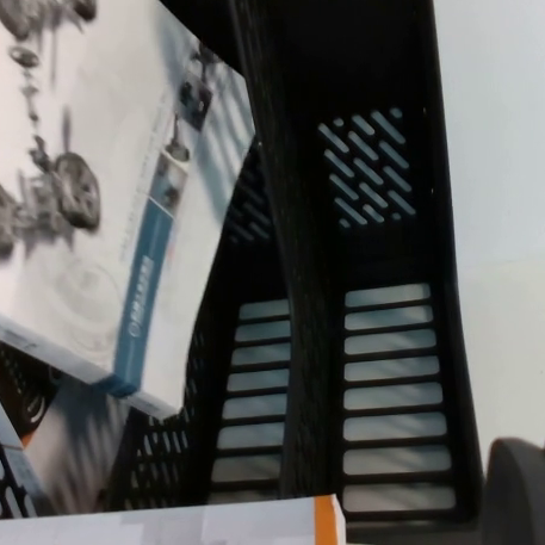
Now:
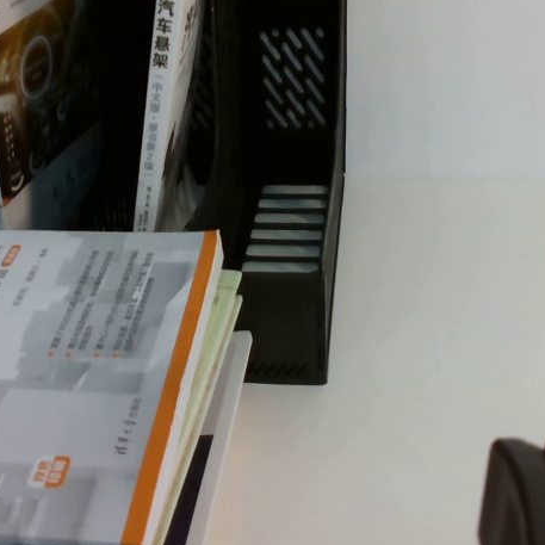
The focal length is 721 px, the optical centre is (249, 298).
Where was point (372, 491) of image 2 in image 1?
out of view
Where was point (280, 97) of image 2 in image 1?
[354, 192]
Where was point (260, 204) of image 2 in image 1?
[347, 325]
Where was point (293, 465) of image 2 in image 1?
out of view
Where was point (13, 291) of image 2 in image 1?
out of view
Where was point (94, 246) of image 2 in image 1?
[161, 540]
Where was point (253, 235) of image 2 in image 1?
[348, 375]
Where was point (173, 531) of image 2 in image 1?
out of view
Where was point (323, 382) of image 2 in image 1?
out of view
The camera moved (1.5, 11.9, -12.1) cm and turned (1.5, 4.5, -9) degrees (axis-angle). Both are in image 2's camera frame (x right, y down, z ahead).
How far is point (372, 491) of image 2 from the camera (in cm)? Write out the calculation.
Same point in image 1: out of view, so can't triangulate
Estimated depth ≈ 39.6 cm
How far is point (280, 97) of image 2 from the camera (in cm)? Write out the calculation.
Same point in image 1: (354, 192)
Lens distortion: small
Without the rotation = (354, 192) rotated by (-1.5, -4.5, 9) degrees = (310, 225)
Shift in y = 225 - 97 = 128 px
Pixels from centre = 225 - 298 = -73 px
Depth = (focal length * move down - pixels from centre * move ahead) / shift = (721 * 11.9 - (-73) * (-12.1)) / 128 = (8579.9 - 883.3) / 128 = 7696.6 / 128 = 60.1 cm
